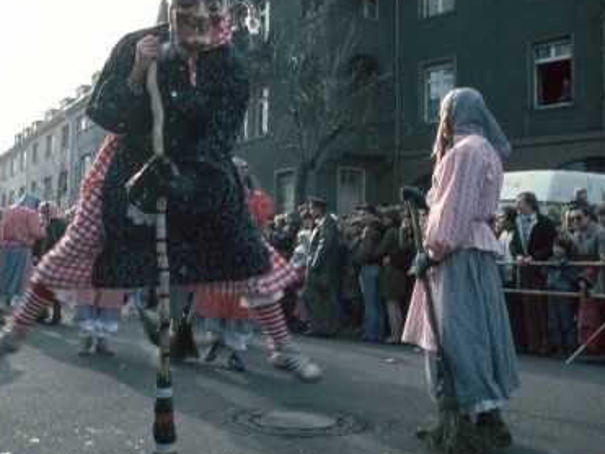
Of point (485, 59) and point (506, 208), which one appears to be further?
point (485, 59)

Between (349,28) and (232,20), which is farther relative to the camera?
(349,28)

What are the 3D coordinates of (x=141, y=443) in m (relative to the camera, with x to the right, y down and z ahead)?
(-1.01, 1.36, 4.53)

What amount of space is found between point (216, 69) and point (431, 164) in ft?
71.2

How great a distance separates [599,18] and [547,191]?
9.22 metres

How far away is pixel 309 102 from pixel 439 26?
6.15 metres

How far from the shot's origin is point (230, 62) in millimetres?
2955

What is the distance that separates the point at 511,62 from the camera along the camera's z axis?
75.1 feet

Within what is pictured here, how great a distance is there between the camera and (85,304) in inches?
312

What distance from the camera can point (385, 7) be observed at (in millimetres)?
25606

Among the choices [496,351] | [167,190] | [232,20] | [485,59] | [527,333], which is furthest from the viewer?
[485,59]

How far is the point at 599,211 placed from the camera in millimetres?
10213

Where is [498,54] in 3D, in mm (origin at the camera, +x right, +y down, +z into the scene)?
(6051, -5355, 23160)

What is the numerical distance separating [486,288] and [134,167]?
2659 millimetres

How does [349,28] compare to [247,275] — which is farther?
[349,28]

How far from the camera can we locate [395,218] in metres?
11.5

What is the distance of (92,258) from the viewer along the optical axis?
2.81 m

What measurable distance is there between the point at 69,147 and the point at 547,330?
148ft

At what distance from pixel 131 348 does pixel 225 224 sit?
6316 millimetres

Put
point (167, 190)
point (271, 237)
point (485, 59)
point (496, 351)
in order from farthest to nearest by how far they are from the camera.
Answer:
point (485, 59) > point (271, 237) > point (496, 351) > point (167, 190)

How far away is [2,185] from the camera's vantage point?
7640 centimetres

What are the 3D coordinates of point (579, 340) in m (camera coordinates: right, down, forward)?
(3.44, 1.41, 9.45)

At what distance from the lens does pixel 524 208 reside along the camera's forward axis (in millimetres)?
10376
